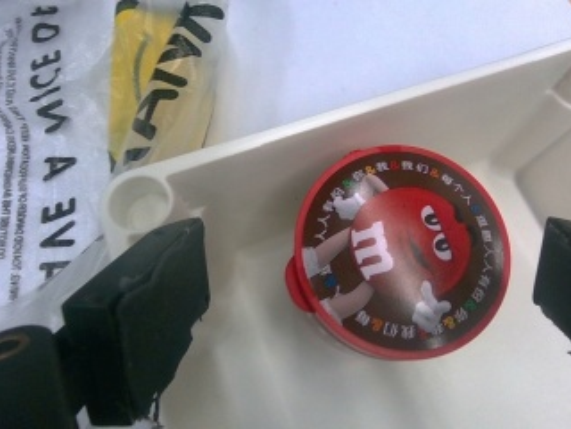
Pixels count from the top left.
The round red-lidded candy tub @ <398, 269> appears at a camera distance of 4 inches.
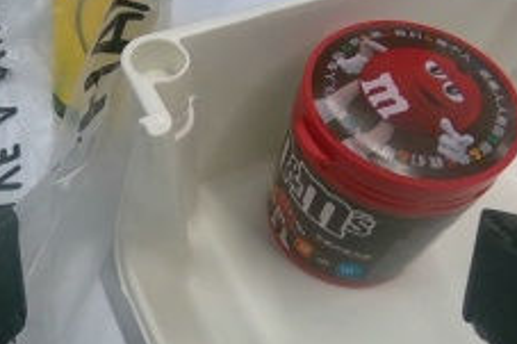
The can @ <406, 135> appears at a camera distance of 5 inches.
